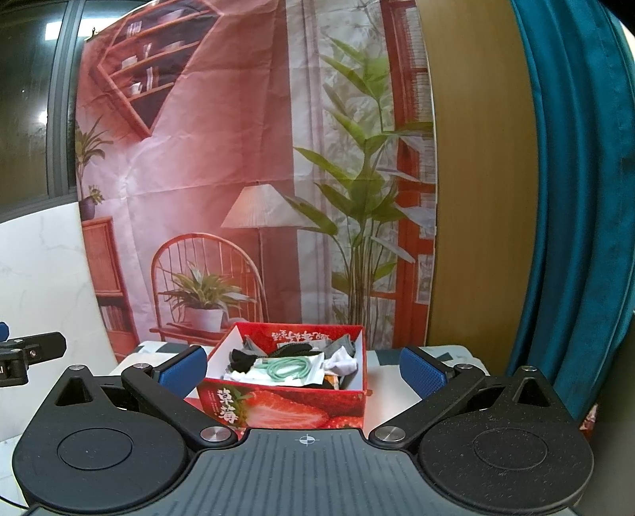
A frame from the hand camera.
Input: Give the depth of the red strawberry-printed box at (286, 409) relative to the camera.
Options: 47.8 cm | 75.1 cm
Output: 47.8 cm
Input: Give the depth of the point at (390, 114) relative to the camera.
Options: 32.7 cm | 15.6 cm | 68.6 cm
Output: 68.6 cm
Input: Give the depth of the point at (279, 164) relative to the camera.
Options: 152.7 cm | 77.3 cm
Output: 77.3 cm
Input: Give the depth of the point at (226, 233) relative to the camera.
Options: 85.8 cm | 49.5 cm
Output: 85.8 cm
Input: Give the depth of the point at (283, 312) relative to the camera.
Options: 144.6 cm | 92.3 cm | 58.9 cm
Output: 92.3 cm
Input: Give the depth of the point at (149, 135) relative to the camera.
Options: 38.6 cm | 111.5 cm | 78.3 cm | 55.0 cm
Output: 78.3 cm
